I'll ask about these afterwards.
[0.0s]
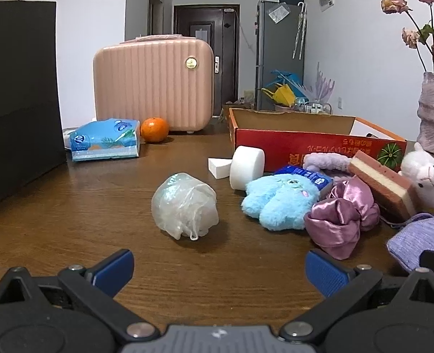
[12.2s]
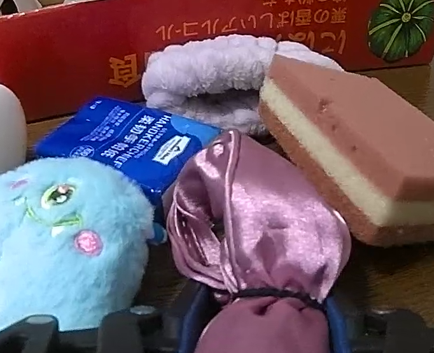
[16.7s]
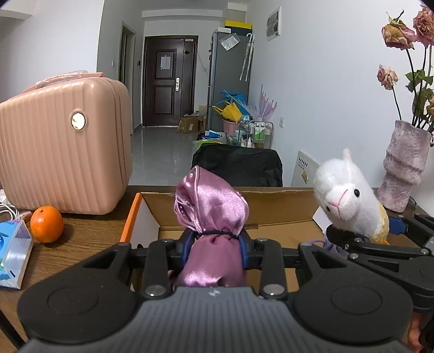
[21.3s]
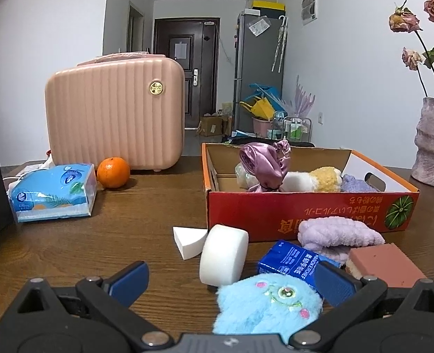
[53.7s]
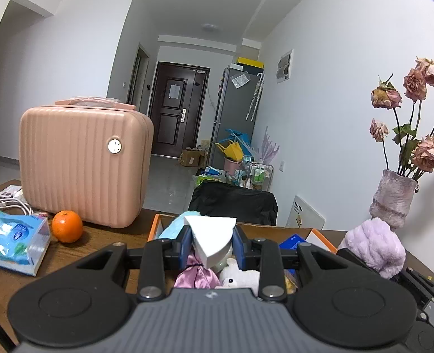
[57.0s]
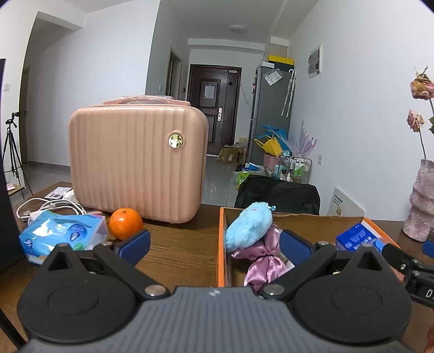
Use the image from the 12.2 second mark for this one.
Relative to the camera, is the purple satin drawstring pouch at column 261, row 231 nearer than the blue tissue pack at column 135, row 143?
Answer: yes
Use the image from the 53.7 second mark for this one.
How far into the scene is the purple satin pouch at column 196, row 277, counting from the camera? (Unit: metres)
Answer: I'd say 0.254 meters.
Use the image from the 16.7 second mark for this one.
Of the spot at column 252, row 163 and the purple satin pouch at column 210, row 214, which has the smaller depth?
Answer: The nearer one is the purple satin pouch at column 210, row 214.
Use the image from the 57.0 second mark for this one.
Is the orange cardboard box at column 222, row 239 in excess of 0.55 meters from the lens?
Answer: no
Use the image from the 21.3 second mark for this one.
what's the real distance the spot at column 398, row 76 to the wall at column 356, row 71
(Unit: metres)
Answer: Roughly 0.412 meters in a straight line.
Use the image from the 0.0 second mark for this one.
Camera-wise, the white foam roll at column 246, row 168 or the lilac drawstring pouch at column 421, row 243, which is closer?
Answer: The lilac drawstring pouch is closest.
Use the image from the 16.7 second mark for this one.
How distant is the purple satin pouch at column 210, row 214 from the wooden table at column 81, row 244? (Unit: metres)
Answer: Around 0.256 meters, point to point.
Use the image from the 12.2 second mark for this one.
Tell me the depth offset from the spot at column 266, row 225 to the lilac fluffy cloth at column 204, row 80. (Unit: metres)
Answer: Depth difference is 0.095 meters.
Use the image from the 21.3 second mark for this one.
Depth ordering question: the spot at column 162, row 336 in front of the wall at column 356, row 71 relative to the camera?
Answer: yes
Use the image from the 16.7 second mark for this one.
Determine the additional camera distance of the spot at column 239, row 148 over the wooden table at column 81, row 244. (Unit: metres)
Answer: Looks like 0.887 meters.
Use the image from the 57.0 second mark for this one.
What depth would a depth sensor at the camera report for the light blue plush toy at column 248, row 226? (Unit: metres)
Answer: About 0.262 meters from the camera.
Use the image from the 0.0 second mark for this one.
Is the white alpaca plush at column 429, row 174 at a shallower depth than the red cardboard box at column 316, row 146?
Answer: yes
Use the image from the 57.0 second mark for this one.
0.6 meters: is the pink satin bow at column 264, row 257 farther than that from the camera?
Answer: no
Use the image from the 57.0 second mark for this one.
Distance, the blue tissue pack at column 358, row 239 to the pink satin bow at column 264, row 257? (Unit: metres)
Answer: About 0.145 meters, straight-line.
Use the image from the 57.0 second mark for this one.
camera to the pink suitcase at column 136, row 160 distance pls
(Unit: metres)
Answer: 0.361 meters.
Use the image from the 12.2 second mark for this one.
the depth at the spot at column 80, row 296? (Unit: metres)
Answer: I'd estimate 0.140 meters.
